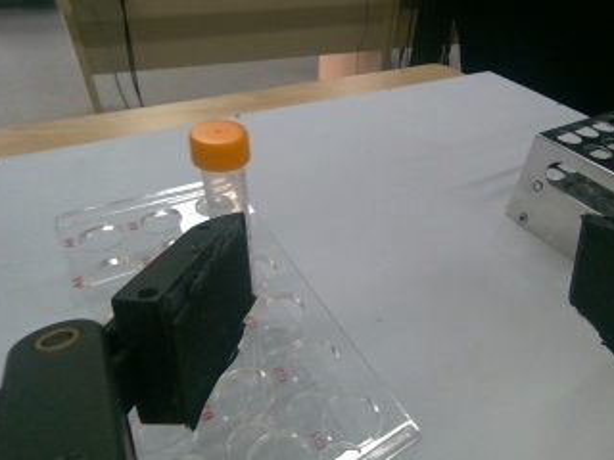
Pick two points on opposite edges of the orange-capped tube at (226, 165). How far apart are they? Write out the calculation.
Physical span ~ 1.6 cm
Opposite edges: (203, 170), (248, 162)
Span in the image = sqrt((248 - 203)**2 + (170 - 162)**2) = 46 px
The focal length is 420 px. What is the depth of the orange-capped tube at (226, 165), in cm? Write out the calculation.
Distance from the camera = focal length * physical span / span in the image = 420 * 1.6 / 46 = 14.6 cm
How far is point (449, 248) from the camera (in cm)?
30.4
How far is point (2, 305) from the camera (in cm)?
22.6
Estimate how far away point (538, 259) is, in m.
0.30
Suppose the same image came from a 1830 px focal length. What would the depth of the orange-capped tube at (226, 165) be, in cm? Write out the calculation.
Distance from the camera = focal length * physical span / span in the image = 1830 * 1.6 / 46 = 63.7 cm
